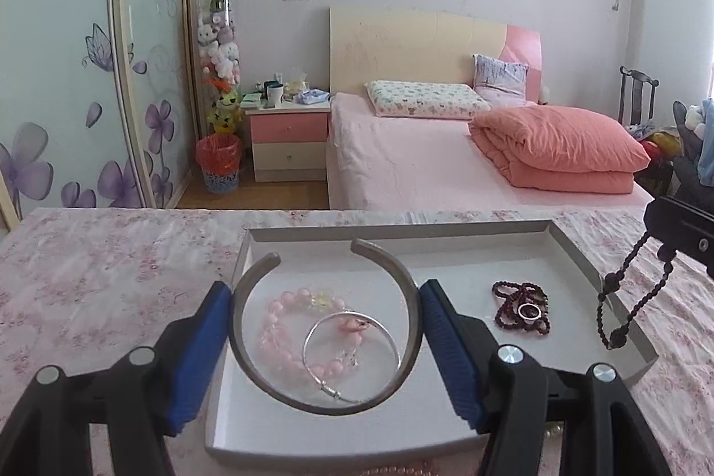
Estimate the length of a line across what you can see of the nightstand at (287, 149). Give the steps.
Physical size ≈ 45.9 cm
Endpoints: (286, 102), (289, 180)
Size in the image = √((289 - 286)² + (180 - 102)²) = 78 px
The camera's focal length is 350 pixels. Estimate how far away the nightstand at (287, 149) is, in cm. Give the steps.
Distance from the camera = focal length · physical size / size in the image = 350 · 45.9 / 78 = 206.0 cm
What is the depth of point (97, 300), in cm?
26.4
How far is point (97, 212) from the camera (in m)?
0.40
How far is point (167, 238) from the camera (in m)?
0.35
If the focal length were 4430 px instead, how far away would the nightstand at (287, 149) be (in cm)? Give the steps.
Distance from the camera = focal length · physical size / size in the image = 4430 · 45.9 / 78 = 2606.9 cm
